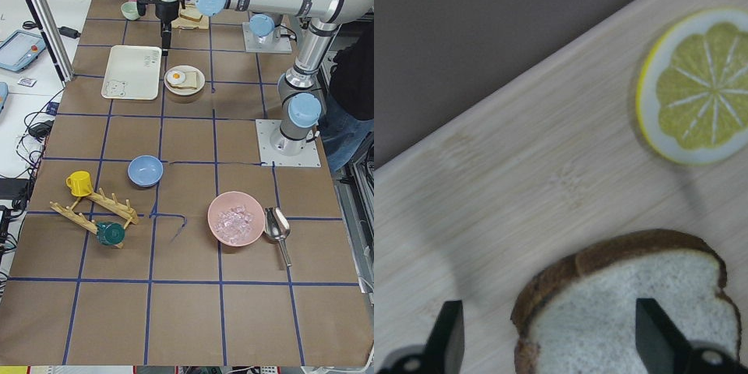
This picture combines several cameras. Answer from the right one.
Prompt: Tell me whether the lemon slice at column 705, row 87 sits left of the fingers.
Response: No.

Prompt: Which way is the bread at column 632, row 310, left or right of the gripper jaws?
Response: Right.

